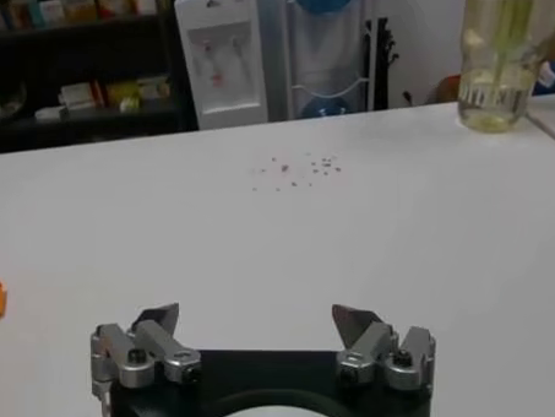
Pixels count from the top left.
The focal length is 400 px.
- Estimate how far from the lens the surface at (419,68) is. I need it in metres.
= 1.973
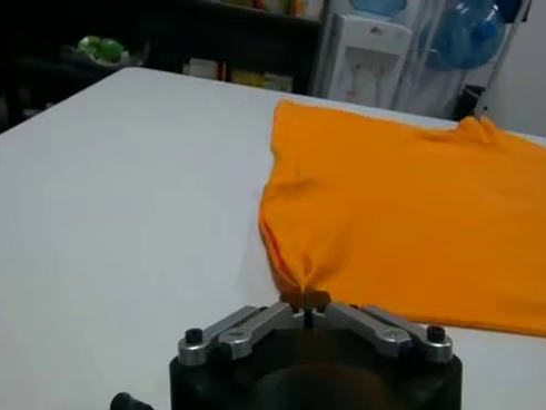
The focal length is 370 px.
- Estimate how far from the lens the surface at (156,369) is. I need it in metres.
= 0.190
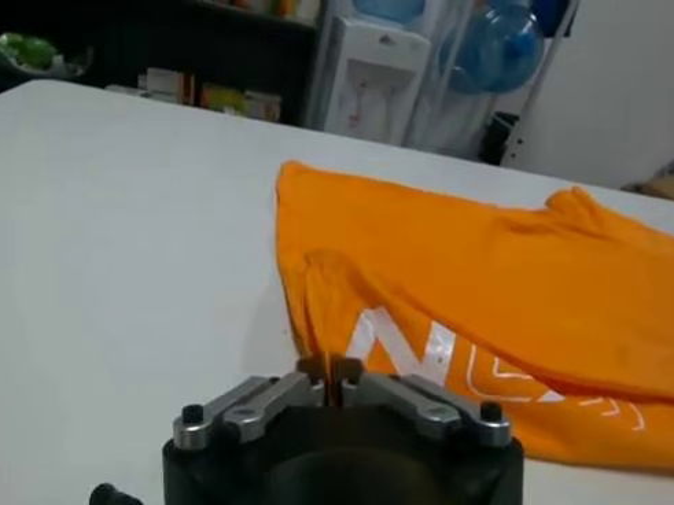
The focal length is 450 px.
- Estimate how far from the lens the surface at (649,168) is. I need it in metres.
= 2.255
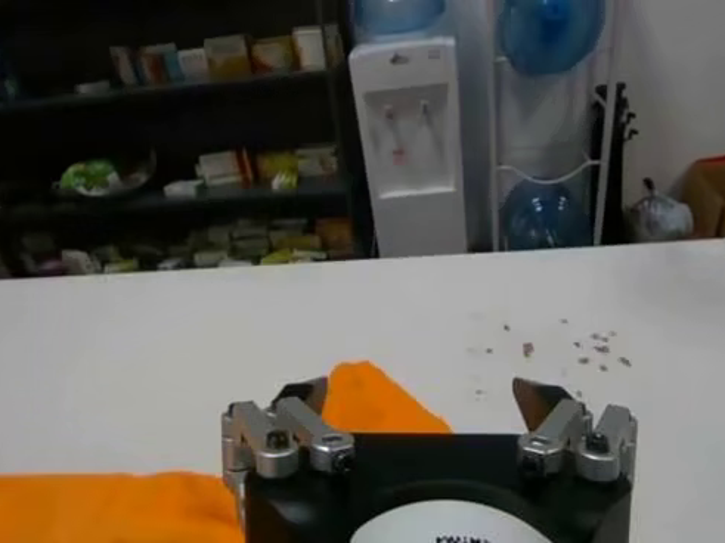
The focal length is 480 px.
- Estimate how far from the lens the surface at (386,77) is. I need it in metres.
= 1.346
